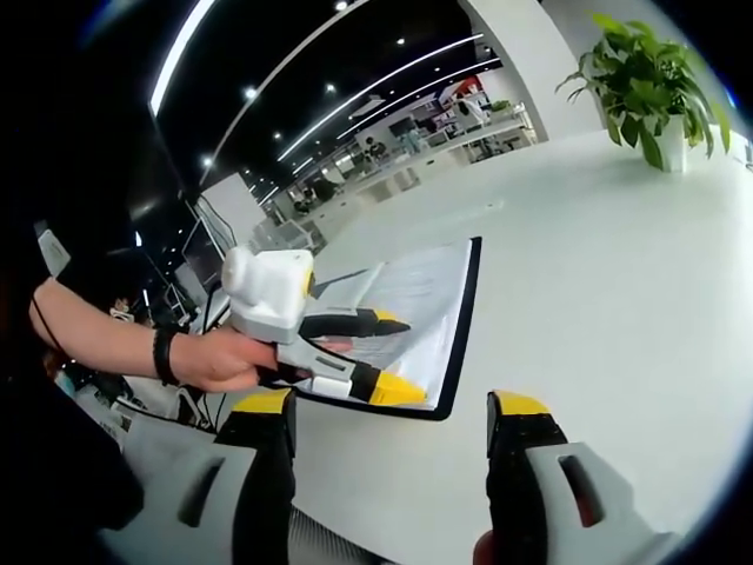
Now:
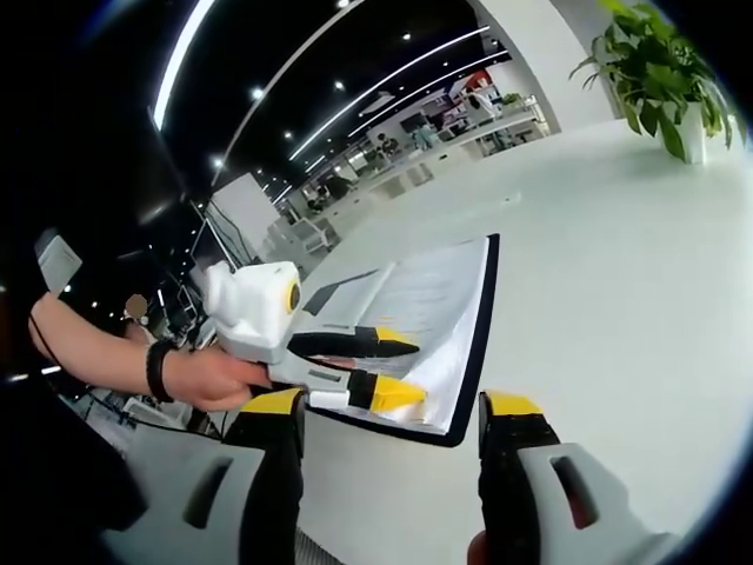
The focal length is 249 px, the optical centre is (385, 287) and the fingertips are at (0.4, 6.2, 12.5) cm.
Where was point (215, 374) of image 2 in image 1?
[224, 355]
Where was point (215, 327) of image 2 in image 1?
[224, 314]
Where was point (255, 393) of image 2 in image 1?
[260, 376]
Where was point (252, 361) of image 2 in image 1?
[265, 342]
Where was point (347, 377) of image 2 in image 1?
[352, 368]
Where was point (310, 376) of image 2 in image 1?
[316, 361]
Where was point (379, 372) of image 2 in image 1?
[379, 364]
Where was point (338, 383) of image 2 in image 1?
[342, 372]
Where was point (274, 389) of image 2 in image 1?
[277, 374]
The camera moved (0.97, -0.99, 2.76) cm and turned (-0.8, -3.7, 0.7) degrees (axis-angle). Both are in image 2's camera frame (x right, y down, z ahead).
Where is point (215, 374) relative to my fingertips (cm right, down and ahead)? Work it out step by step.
Match in image 1: (224, 355)
Lens distortion: too large to triangulate
Estimated depth ≈ 17.3 cm
Right of the camera ≈ -15.0 cm
Down from the camera ≈ 7.7 cm
From the fingertips = (right, down, depth) - fingertips = (-15.0, 7.7, 17.3) - (0.4, 6.2, 12.5) = (-15.4, 1.5, 4.8) cm
Between the fingers? no
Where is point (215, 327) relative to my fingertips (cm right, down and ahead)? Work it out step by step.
Match in image 1: (224, 314)
Lens distortion: too large to triangulate
Estimated depth ≈ 16.4 cm
Right of the camera ≈ -13.6 cm
Down from the camera ≈ 3.2 cm
From the fingertips = (right, down, depth) - fingertips = (-13.6, 3.2, 16.4) - (0.4, 6.2, 12.5) = (-14.0, -3.0, 3.9) cm
Between the fingers? no
